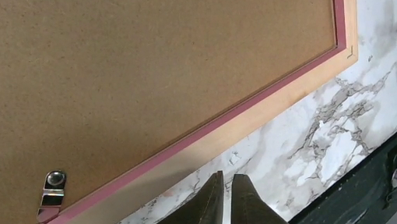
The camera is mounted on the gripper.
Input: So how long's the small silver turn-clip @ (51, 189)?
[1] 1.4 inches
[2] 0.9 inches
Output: 2
